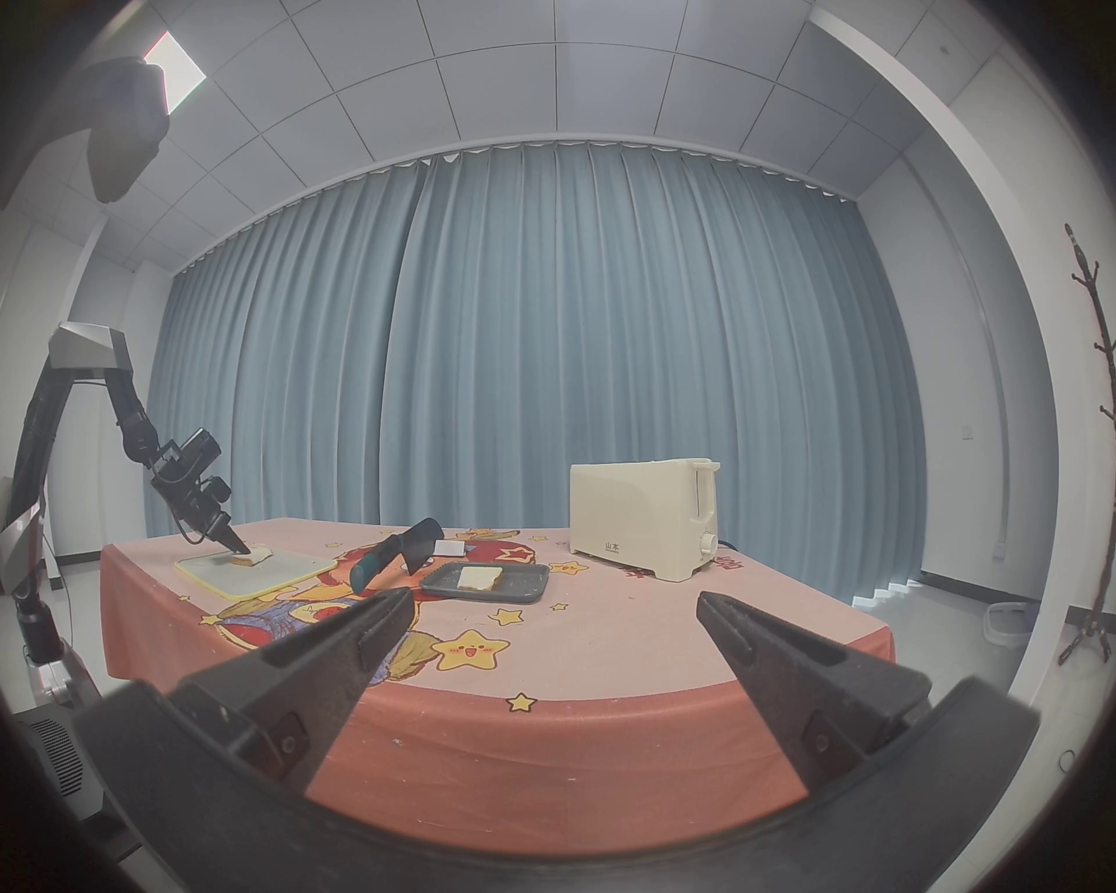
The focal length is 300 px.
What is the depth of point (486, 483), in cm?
125.6
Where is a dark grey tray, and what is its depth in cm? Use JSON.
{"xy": [521, 584], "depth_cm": 36.7}
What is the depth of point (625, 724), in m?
0.15
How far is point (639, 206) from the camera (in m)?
1.33
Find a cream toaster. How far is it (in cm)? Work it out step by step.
Position in the image: (648, 516)
Endpoints: (644, 462), (644, 568)
Apparent size = 568 - 462 = 106 px
Physical size: about 14.8 cm
Distance = focal length * physical size / apparent size = 300 * 14.8 / 106 = 41.9 cm
